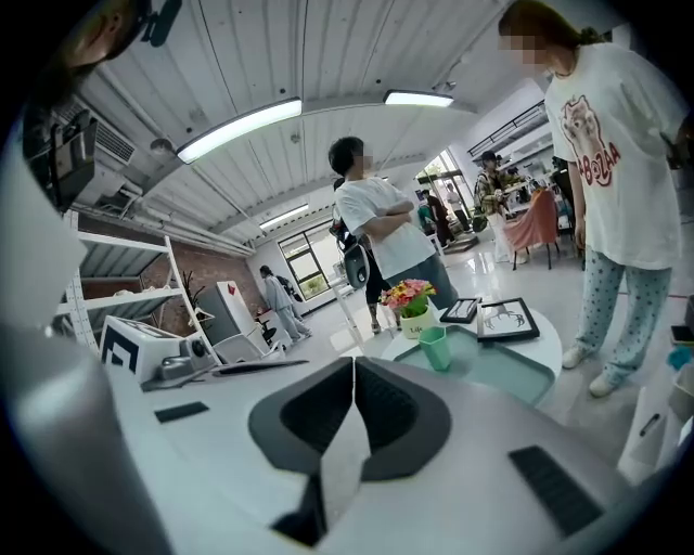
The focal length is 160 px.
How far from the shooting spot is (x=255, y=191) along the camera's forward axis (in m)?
2.58

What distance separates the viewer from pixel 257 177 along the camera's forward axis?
2.25 m

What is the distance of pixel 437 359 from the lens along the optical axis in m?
0.33

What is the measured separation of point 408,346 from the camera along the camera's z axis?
0.49 meters

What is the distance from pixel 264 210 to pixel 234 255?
6.056ft

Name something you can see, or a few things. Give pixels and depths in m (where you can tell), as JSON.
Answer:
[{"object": "cup", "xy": [434, 348], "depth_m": 0.323}, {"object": "tray", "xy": [510, 370]}]

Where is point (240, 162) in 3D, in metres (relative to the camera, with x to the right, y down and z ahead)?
(-1.551, -1.594, 1.743)

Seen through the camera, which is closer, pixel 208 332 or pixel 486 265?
pixel 208 332

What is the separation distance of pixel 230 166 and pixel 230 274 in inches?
101.34

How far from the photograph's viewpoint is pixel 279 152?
6.452 ft

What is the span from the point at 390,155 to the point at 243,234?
4.25 m

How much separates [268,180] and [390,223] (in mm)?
2777

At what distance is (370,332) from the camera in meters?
2.19

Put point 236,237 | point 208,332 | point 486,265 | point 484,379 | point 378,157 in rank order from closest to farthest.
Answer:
point 484,379 → point 208,332 → point 486,265 → point 378,157 → point 236,237

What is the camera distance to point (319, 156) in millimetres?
2487

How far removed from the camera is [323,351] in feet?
7.08

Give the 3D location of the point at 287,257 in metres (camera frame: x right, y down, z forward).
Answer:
(-1.814, -0.533, 4.480)

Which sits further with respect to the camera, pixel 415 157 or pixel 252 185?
pixel 415 157
